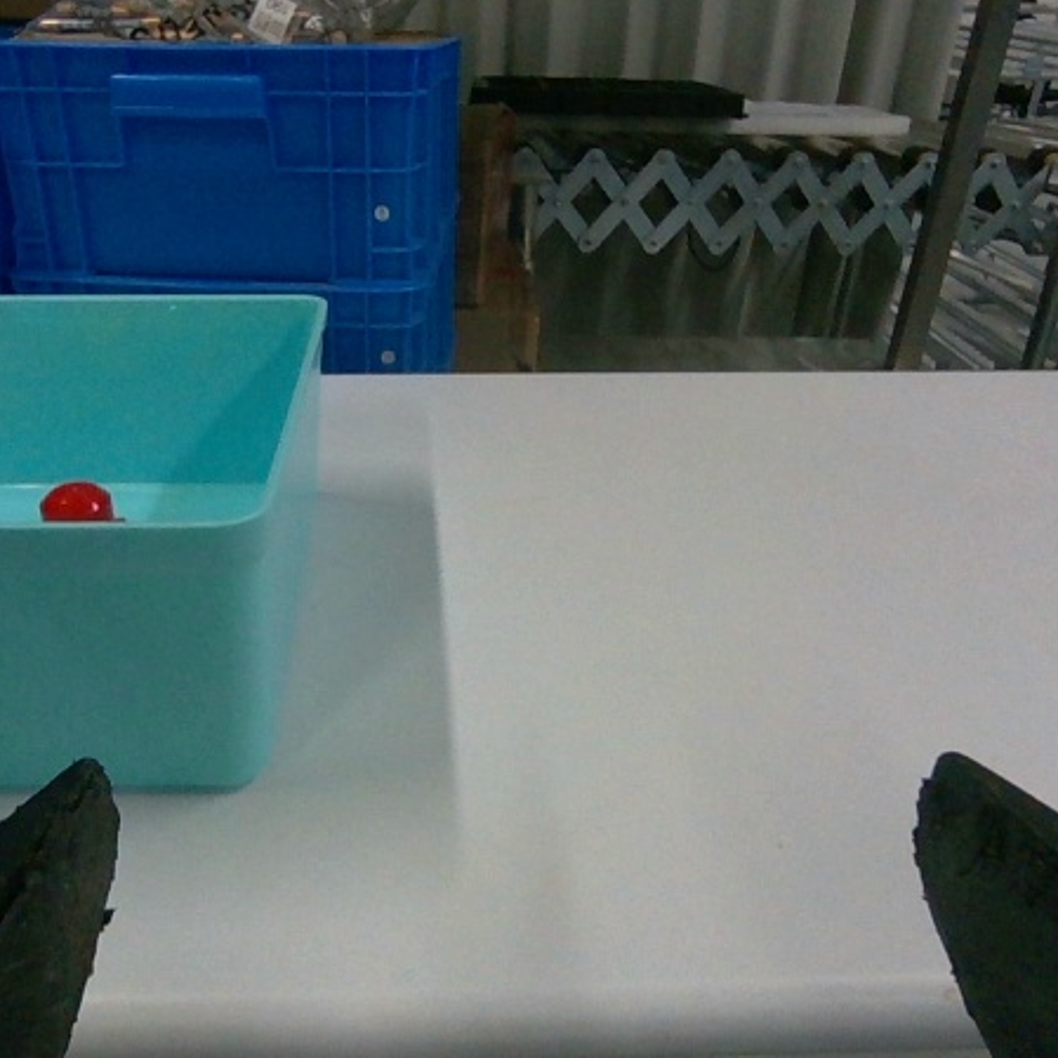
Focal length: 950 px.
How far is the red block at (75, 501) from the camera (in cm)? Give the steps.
Physical span ≈ 2.6 cm
Endpoints: (41, 501), (111, 501)
Span in the image = 111 - 41 = 70 px
Depth = focal length · physical span / span in the image = 950 · 2.6 / 70 = 35.3 cm
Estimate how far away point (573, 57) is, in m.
2.04
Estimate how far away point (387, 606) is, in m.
0.40
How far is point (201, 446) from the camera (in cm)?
48.2
